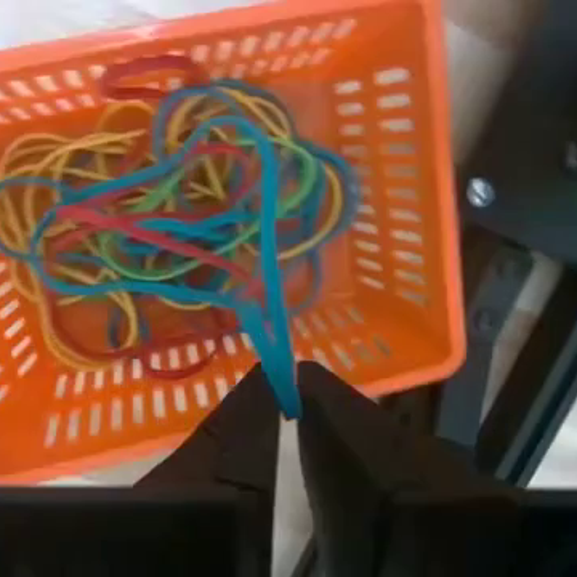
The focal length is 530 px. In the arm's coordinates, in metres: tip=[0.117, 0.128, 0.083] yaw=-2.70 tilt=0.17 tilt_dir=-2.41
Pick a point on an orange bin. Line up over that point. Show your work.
Orange bin: pixel (149, 241)
Where the gripper would land: (233, 278)
Offset right in the image ≈ -0.029 m
Offset up in the image ≈ 0.015 m
Image right, in the arm's axes = (cos(yaw), sin(yaw)) = (cos(-2.70), sin(-2.70)) = (-0.904, -0.427)
Image up, in the arm's axes = (-sin(yaw), cos(yaw)) = (0.427, -0.904)
Move = offset right × image right + offset up × image up = -0.029 × (-0.904, -0.427) + 0.015 × (0.427, -0.904) = (0.033, -0.001) m
Target = tip + move = (0.117, 0.128) + (0.033, -0.001) = (0.150, 0.127) m
Length of the move = √(0.033² + (-0.001)²) = 0.033 m
Lined up before moving (within 0.02 m)? 0.033 ≥ 0.02, so no
